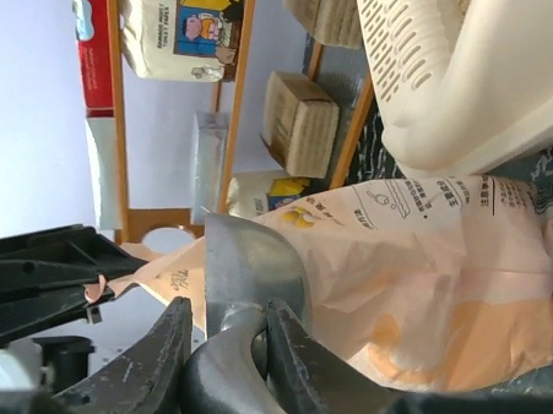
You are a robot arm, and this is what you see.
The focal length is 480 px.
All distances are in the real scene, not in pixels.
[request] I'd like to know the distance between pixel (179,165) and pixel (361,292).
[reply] Around 687 mm
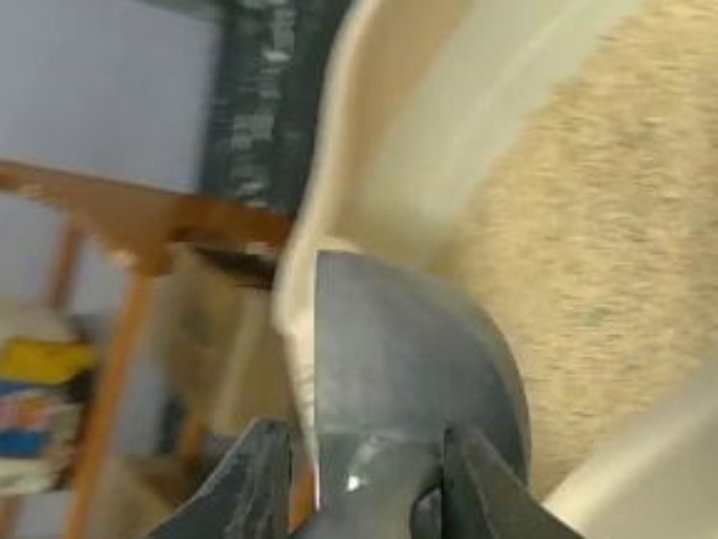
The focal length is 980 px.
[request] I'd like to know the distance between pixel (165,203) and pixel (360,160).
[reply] Around 219 mm
